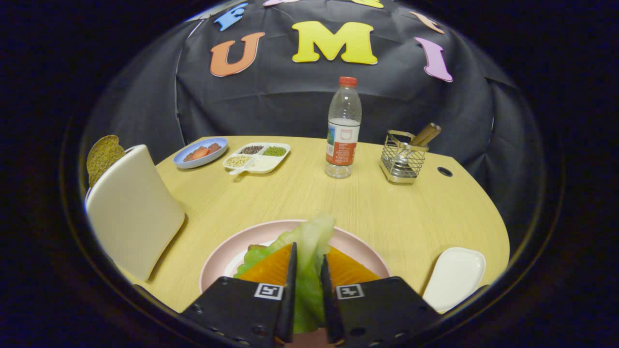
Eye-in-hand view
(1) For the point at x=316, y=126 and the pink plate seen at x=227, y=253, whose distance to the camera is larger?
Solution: the point at x=316, y=126
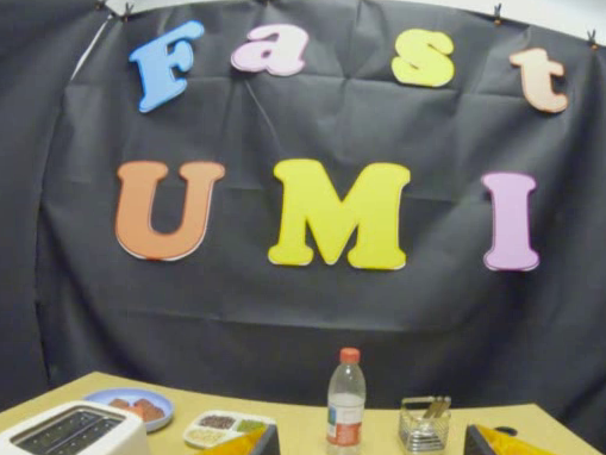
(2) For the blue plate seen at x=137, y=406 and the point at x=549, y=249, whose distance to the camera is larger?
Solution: the point at x=549, y=249
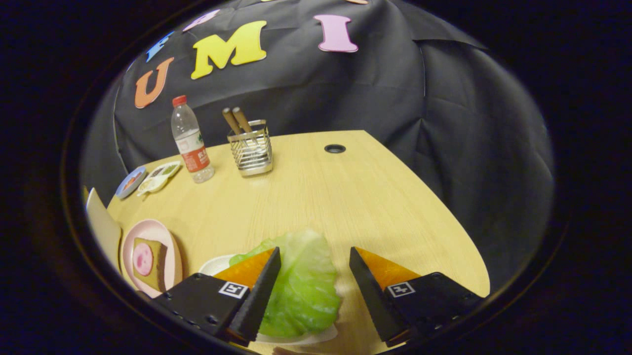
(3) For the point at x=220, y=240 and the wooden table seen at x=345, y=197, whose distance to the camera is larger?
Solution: the wooden table seen at x=345, y=197
